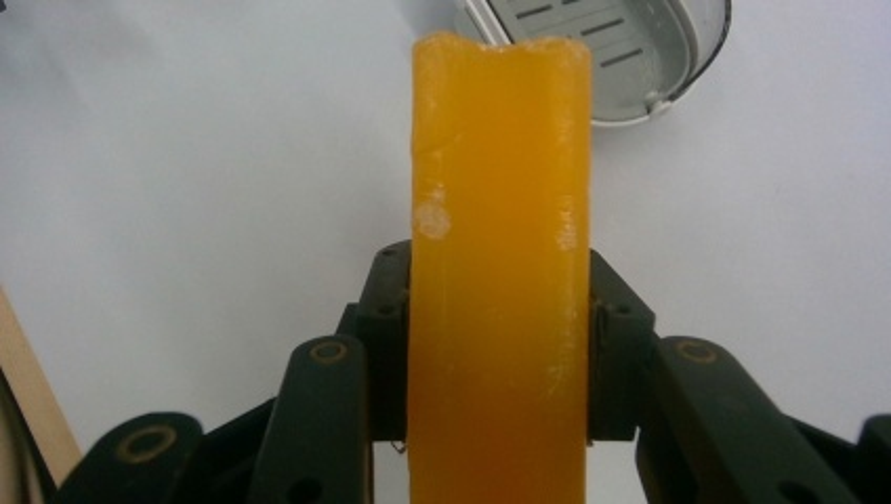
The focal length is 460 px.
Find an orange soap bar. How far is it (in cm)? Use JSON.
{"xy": [503, 97], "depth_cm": 7.2}
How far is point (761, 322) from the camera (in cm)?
21.6
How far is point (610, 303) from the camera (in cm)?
7.7
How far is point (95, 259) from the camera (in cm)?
22.0
